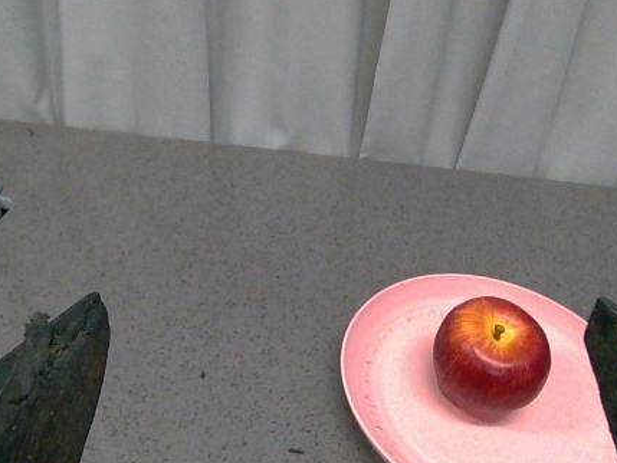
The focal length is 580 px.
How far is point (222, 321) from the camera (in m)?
0.498
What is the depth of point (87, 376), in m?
0.089
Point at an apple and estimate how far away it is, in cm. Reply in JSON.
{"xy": [494, 360], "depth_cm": 38.4}
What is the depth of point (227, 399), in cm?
42.9
